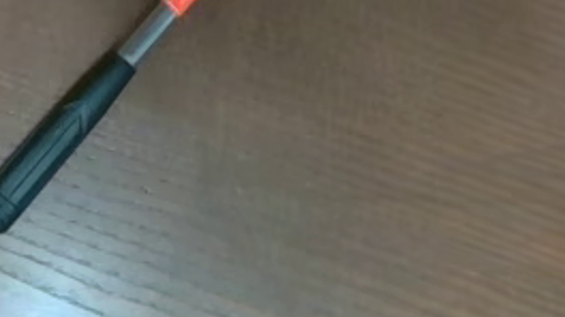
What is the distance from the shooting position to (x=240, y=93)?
267mm

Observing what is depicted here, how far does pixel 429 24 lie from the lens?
0.909 ft

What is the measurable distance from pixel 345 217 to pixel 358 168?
20mm

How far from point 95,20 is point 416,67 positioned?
121 mm

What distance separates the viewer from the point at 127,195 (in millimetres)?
262

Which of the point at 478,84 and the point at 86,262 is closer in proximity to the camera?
the point at 86,262

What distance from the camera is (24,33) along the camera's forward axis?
251 millimetres

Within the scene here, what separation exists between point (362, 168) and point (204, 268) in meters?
0.07

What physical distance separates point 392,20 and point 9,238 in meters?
0.17

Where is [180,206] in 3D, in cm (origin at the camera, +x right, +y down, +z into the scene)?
(-4.0, 1.9, 26.6)

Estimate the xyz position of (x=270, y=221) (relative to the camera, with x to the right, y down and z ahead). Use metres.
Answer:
(-0.005, 0.025, 0.272)

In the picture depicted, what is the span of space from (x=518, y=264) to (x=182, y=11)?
165mm

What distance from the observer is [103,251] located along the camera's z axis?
262 mm

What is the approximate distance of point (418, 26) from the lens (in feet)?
0.91

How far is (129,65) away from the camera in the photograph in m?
0.25

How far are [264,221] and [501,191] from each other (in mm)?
94

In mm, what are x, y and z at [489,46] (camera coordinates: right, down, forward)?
(75, -41, 282)

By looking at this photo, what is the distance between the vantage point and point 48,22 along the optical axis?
0.828 ft

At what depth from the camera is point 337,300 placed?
279 mm
